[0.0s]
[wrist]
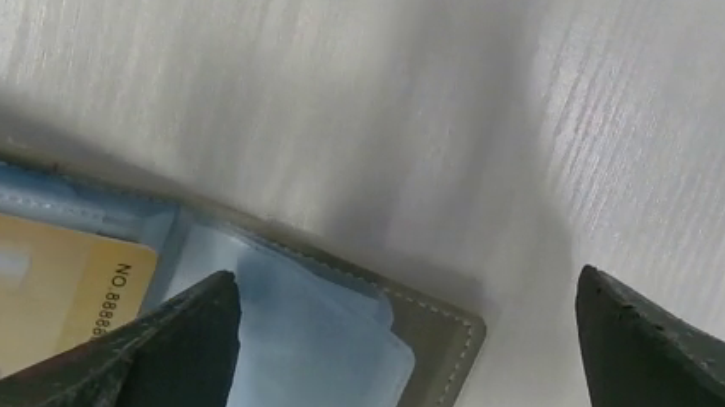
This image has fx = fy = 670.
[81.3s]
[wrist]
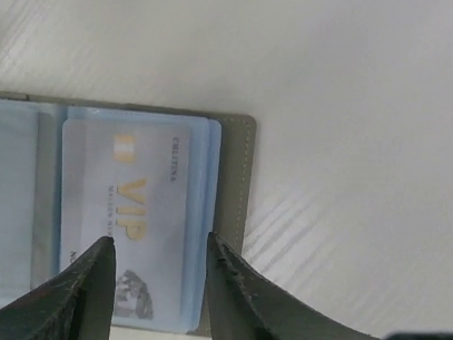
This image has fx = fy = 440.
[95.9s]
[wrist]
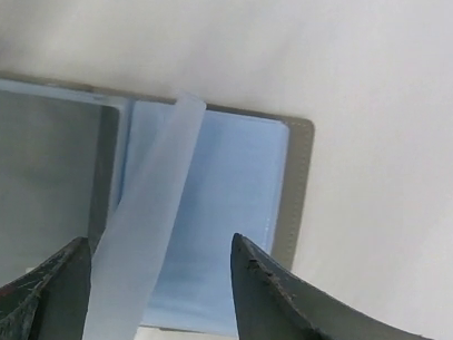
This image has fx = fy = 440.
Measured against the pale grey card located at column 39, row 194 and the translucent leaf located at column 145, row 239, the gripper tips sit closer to the translucent leaf.
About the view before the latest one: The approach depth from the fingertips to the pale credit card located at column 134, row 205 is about 3 centimetres.
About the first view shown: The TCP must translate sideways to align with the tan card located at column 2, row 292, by 8 centimetres left.
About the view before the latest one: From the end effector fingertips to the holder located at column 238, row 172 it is 6 centimetres.
